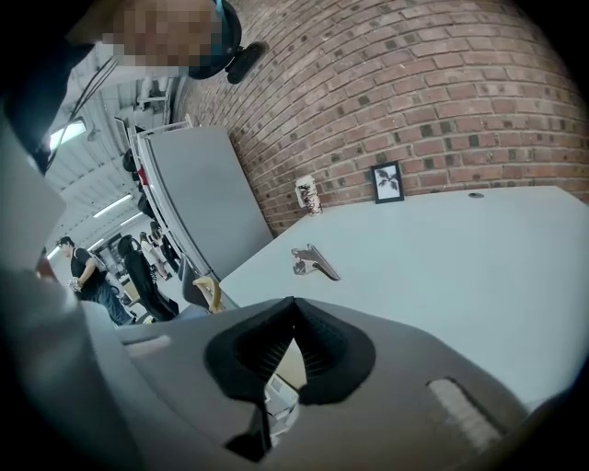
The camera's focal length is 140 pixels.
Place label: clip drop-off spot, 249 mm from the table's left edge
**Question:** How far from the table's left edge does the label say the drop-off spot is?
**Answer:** 249 mm

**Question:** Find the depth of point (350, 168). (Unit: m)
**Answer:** 0.544

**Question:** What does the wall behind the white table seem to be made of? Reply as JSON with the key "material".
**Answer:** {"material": "brick"}

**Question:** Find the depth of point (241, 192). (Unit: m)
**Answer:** 0.855

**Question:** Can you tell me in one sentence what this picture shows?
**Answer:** A wide-angle view over a gripper shows a white table with a metal clip and a small black picture frame on it, with a wall behind and people in a workspace to the left.

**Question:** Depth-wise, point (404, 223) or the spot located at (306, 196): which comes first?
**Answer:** point (404, 223)

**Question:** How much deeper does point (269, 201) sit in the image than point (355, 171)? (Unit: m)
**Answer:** 0.425

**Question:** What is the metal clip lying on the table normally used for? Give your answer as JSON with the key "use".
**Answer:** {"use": "holding sheets of paper together"}

